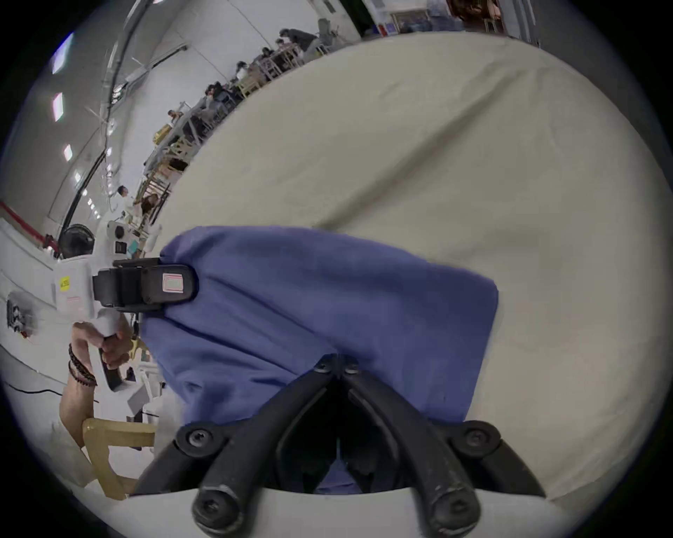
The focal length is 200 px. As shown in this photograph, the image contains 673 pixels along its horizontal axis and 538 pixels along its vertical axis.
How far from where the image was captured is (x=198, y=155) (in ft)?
2.658

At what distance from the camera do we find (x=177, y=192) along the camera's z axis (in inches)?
26.58

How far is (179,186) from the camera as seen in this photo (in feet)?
2.349

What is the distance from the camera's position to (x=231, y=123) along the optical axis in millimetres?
742
